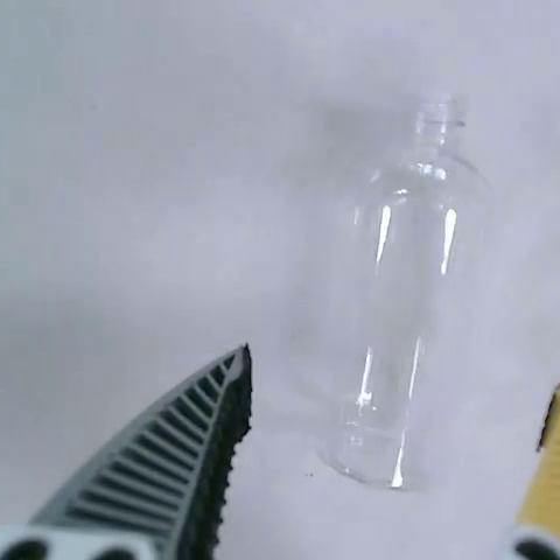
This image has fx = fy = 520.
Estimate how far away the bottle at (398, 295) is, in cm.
18.2
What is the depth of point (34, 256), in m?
0.184
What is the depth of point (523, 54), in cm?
17.5
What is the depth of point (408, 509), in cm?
19.1
